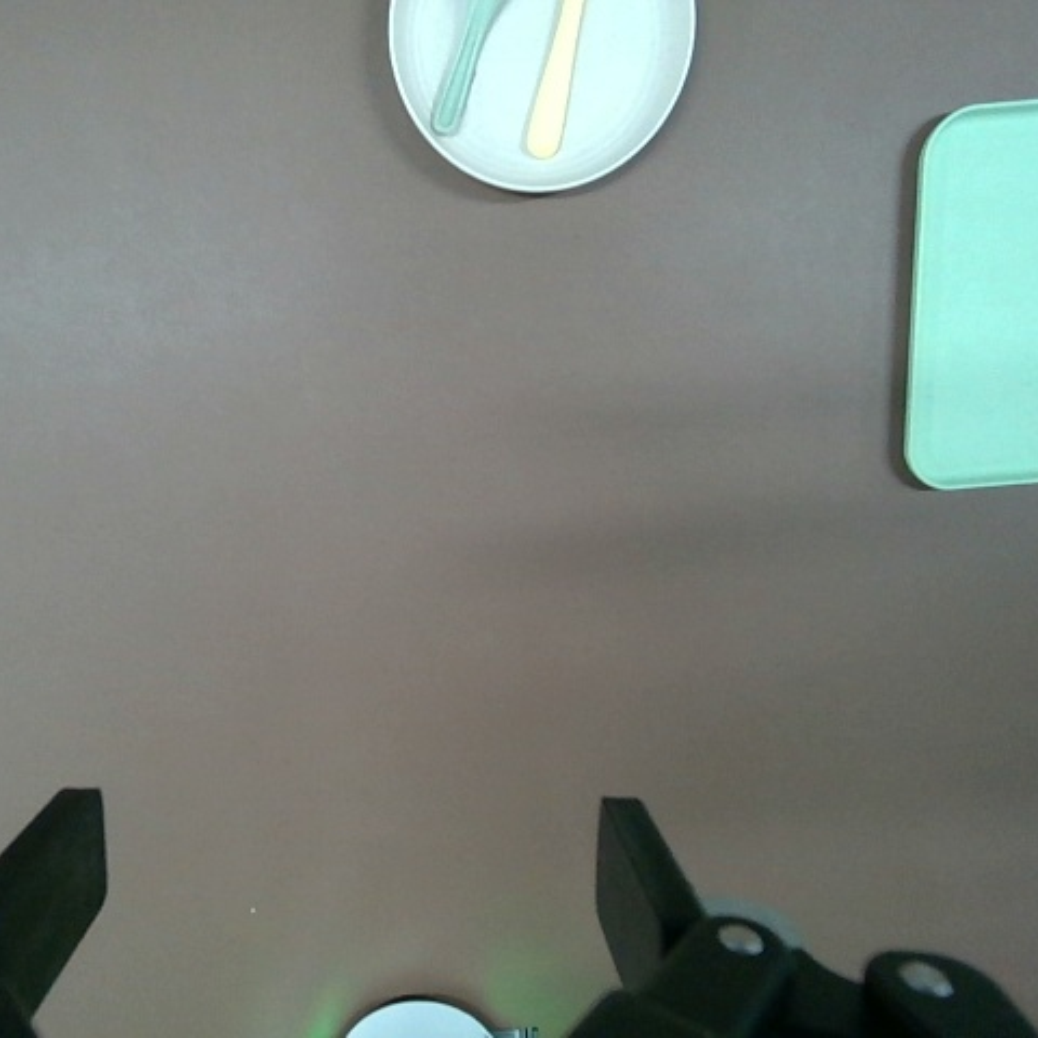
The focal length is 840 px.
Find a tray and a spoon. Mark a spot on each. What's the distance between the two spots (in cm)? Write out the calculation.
Tray: at (1006, 290), depth ≈ 60.0 cm
Spoon: at (459, 78), depth ≈ 56.0 cm
Difference in the image plane ≈ 41.9 cm
Depth difference = 60.0 - 56.0 = 4.0 cm
Straight-line distance = √(difference in the image plane² + depth difference²) = √(41.9² + 4.0²) = 42.1 cm
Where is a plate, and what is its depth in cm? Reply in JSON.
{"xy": [626, 87], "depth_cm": 56.6}
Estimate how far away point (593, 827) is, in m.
0.69
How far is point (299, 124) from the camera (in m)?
0.57
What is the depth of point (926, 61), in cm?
56.8
